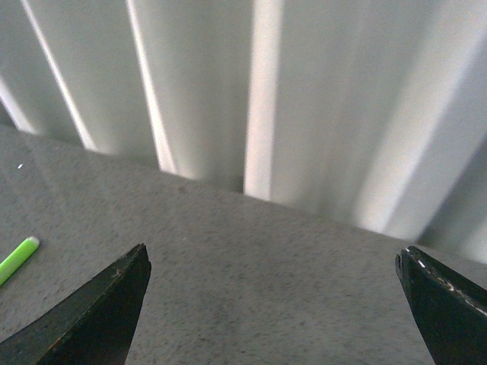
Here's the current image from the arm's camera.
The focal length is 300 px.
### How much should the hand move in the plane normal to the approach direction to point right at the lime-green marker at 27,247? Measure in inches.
left by 11.0 inches and down by 7.2 inches

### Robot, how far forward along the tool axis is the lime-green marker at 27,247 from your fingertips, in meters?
approx. 0.209 meters

